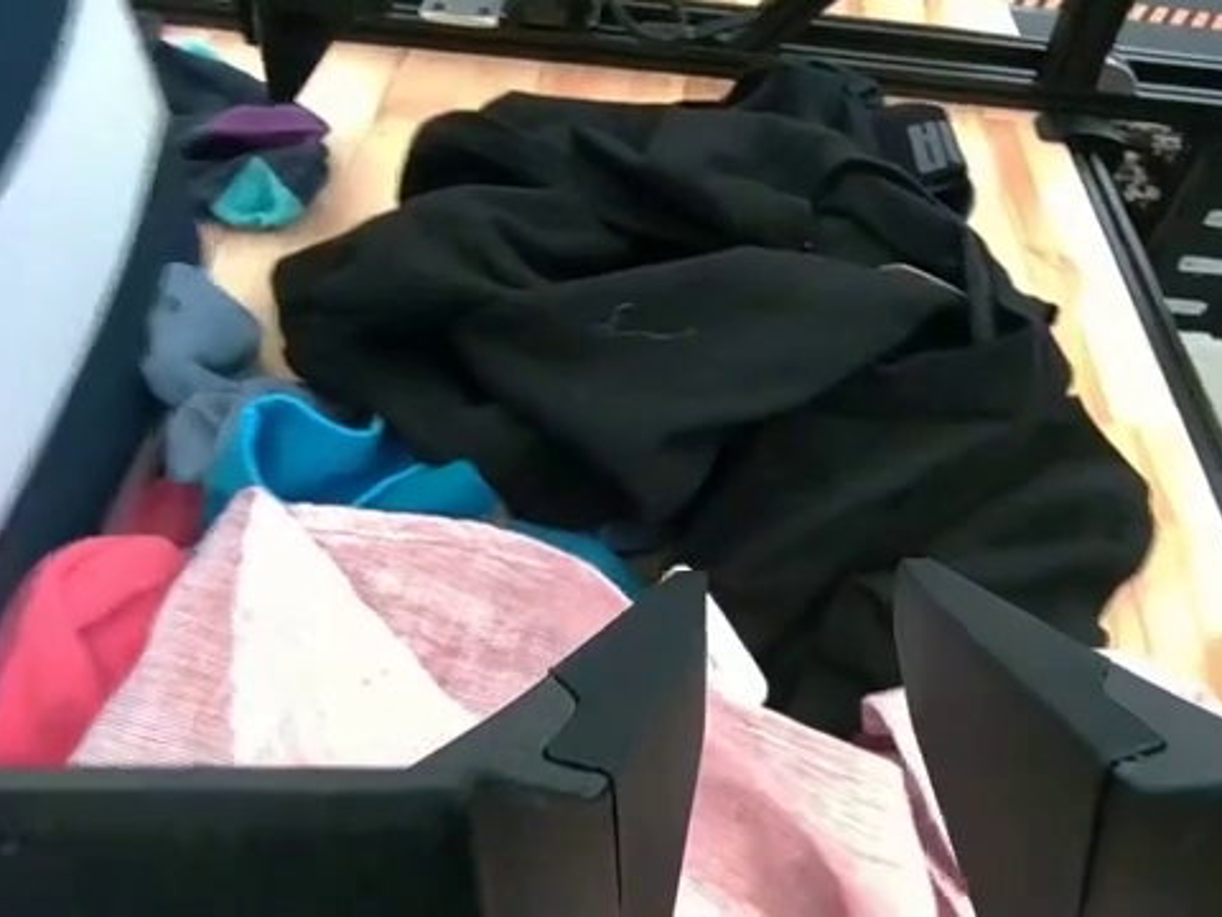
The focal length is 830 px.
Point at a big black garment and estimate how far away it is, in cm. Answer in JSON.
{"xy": [668, 309], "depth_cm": 28.1}
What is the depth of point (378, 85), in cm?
53.1
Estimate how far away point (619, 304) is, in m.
0.278
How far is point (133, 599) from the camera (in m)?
0.242
